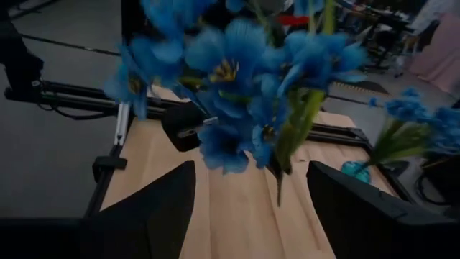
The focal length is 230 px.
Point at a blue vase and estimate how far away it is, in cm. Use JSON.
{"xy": [352, 166], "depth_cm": 54.1}
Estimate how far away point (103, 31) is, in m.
2.742
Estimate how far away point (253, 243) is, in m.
0.427
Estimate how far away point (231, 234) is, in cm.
43.0
